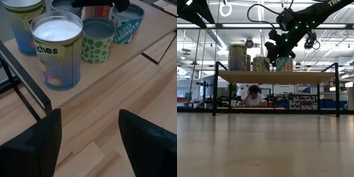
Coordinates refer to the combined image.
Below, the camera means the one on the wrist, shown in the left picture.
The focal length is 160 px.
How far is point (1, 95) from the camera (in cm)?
43.2
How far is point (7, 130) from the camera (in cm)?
37.6
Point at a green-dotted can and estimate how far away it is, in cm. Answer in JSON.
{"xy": [98, 40], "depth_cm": 25.2}
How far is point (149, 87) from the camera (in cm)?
45.8
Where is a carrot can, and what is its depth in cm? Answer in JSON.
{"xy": [129, 24], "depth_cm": 29.6}
